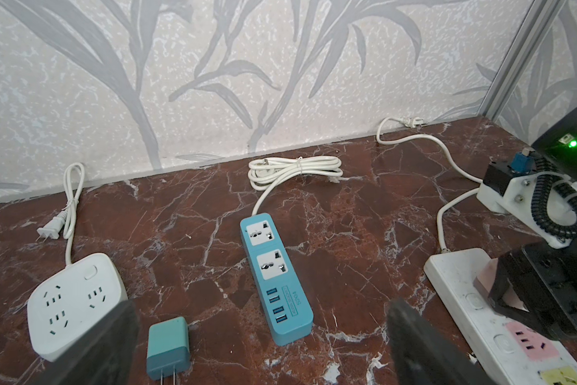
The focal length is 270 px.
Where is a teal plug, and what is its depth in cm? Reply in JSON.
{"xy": [169, 333], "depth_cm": 30.3}
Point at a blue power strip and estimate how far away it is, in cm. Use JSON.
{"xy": [288, 313], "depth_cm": 31.0}
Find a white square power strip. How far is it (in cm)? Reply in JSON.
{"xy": [81, 293], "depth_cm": 33.5}
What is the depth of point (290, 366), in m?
0.299
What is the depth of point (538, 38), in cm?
56.7
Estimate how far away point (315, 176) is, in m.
0.517
